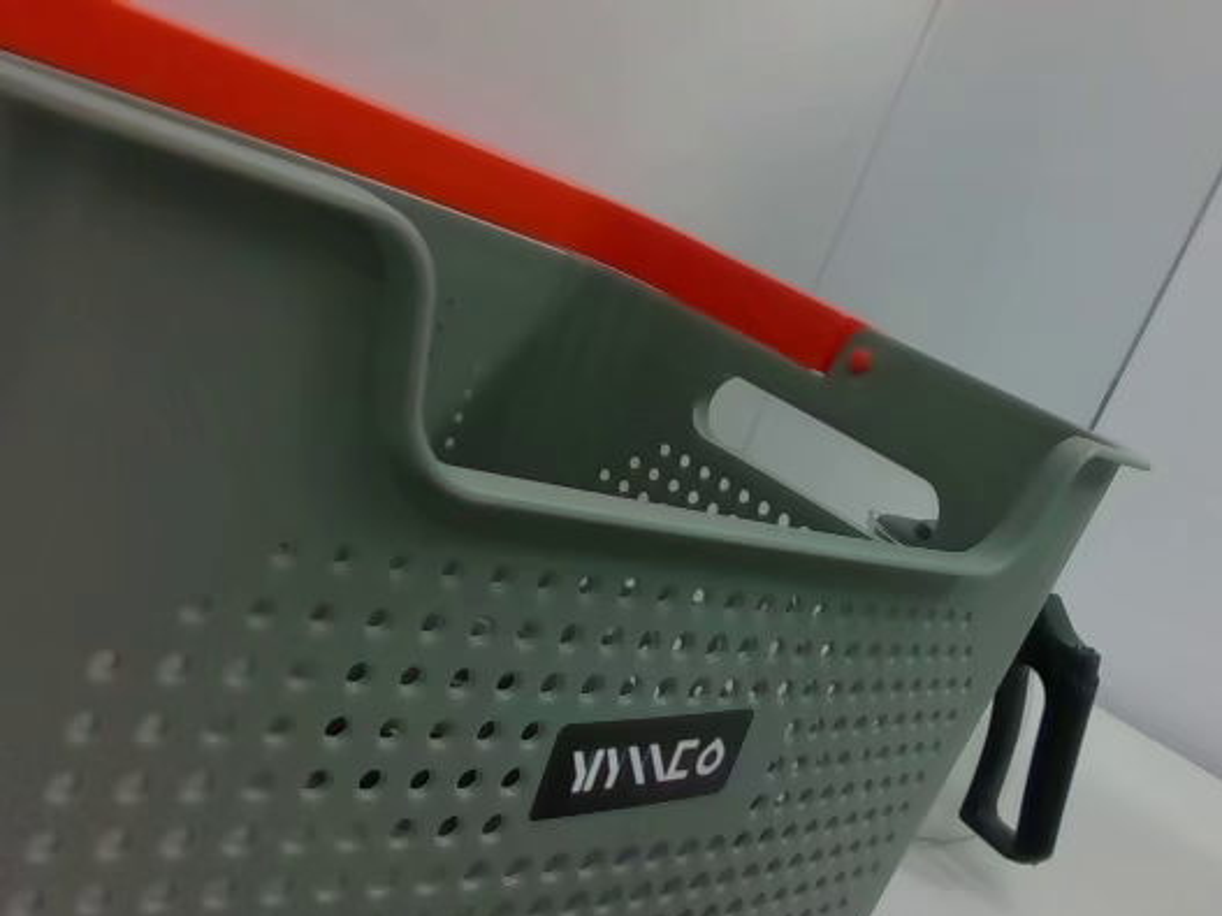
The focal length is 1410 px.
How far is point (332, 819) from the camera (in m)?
0.243
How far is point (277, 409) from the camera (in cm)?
19.8
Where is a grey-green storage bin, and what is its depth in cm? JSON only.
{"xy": [430, 754], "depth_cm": 25.0}
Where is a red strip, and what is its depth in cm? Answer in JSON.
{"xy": [100, 40], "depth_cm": 40.3}
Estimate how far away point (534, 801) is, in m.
0.273
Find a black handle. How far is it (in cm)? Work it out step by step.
Pixel: (1053, 650)
Endpoints: (1000, 851), (1070, 623)
Apparent span = √((1070 − 1000)² + (851 − 623)²) = 239 px
True span ≈ 9.8 cm
Depth = focal length × true span ÷ apparent span = 1410 × 9.8 ÷ 239 = 57.8 cm
